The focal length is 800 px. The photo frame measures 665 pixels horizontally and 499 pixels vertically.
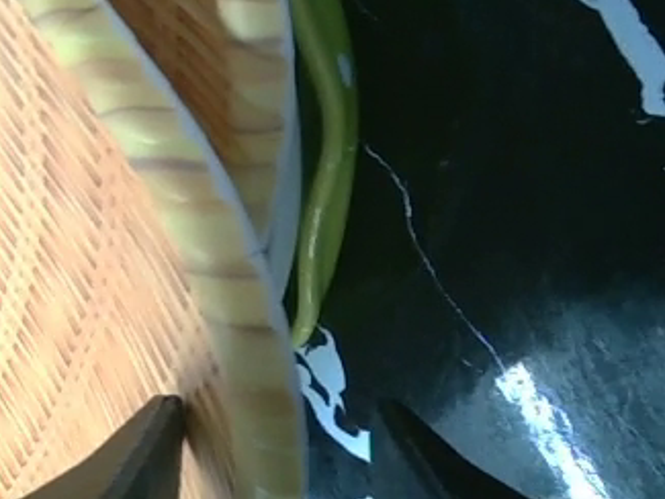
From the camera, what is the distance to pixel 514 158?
0.523ft

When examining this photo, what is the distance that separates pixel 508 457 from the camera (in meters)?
0.185

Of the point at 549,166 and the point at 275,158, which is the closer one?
the point at 275,158

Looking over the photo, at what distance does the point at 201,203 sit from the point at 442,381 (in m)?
0.092

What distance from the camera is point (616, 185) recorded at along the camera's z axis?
148 mm

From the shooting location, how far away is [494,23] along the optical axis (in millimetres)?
153

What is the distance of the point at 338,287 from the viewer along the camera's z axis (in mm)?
203

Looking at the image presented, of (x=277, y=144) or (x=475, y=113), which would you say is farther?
(x=475, y=113)

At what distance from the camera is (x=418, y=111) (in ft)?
0.558

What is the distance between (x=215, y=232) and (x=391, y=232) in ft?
0.237

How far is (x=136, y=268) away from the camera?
172mm

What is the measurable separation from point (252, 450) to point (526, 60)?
0.086 m

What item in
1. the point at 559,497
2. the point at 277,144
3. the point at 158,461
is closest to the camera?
the point at 158,461

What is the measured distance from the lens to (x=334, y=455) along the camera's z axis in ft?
0.744

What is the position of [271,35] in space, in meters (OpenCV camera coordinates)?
(-0.010, -0.034, 0.129)

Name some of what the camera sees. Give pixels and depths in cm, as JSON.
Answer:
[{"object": "lime plate", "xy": [330, 119], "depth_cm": 16.7}]

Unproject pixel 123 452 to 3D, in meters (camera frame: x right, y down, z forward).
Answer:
(-0.029, 0.028, 0.109)

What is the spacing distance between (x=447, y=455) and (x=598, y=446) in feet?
0.234
